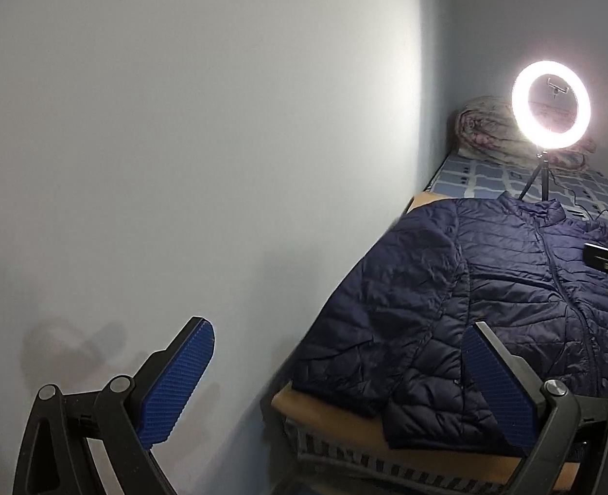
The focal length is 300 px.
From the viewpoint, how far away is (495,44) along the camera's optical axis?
46.07 inches

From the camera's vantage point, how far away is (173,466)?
0.791ft

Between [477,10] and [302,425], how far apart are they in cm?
202.6

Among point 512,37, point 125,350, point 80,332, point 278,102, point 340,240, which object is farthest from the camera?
point 512,37

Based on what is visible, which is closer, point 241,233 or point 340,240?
point 241,233

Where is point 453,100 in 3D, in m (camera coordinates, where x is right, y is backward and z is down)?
(0.733, -1.247, -0.737)

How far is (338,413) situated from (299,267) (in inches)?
7.51

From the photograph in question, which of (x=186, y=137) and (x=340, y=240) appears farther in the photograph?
(x=340, y=240)

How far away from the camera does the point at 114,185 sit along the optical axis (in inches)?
6.57

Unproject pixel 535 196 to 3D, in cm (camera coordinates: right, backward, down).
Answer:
(72.8, -74.1, -15.8)

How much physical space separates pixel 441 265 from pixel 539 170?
560mm

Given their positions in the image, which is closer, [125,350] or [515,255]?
[125,350]

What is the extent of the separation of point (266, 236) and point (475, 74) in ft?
5.677

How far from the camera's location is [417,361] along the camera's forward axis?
1.154 feet

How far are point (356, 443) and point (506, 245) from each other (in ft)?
1.758

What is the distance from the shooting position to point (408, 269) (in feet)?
1.702

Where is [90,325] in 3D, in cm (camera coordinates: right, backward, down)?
(-15.1, -16.8, 5.5)

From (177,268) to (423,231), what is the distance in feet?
1.672

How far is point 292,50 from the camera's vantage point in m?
0.272

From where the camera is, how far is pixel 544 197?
0.697 metres

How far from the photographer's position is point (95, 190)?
6.14 inches

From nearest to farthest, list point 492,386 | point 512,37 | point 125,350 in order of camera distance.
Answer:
1. point 492,386
2. point 125,350
3. point 512,37

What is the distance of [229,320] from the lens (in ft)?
0.965
